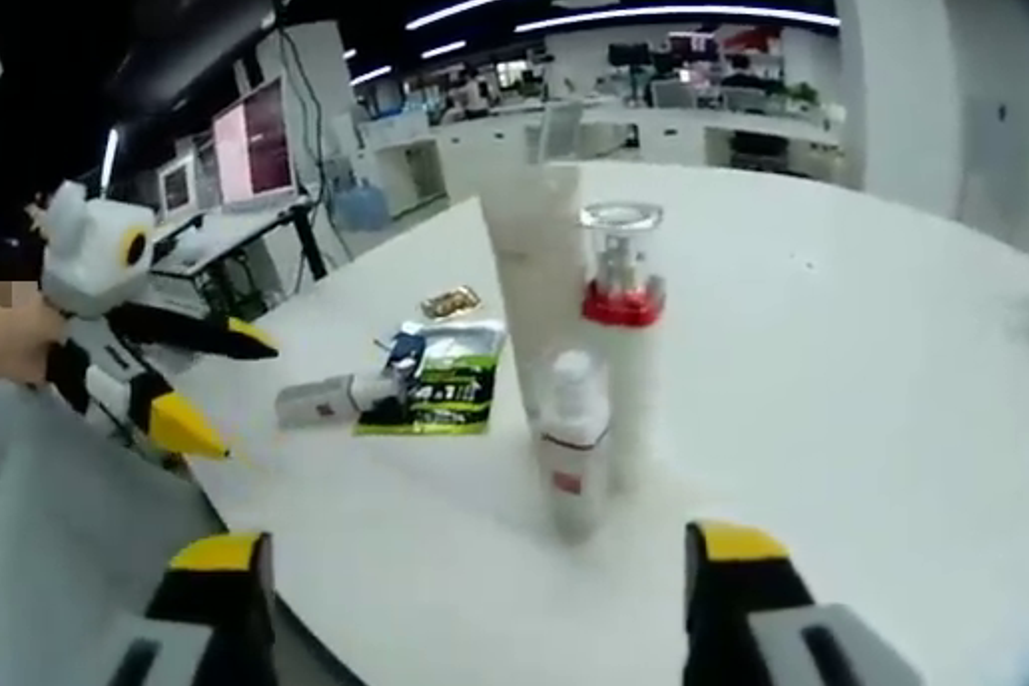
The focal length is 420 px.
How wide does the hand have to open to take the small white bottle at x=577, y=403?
Just about 3.0 cm.
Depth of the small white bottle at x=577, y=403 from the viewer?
It's 17.3 cm away.
